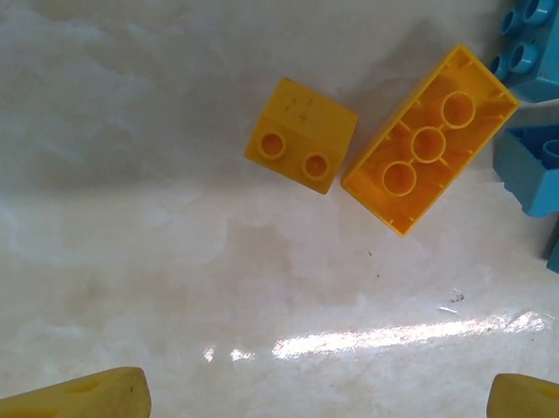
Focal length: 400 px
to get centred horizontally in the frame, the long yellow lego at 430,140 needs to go left.
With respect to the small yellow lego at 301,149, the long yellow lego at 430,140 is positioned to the right in the frame.
